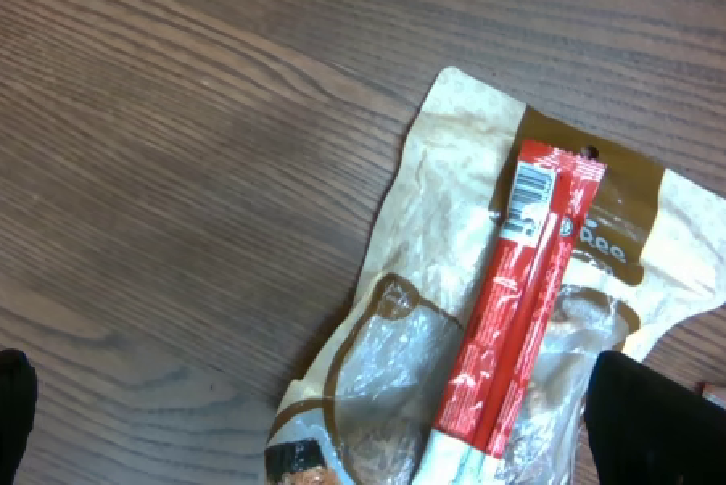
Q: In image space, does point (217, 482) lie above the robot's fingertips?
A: No
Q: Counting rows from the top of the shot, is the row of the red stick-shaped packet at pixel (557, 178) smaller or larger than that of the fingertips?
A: Smaller
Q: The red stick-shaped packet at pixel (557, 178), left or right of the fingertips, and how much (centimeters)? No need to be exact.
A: Right by 10 centimeters
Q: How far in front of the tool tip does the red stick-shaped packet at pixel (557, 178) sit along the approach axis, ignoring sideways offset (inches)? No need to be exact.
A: 5 inches
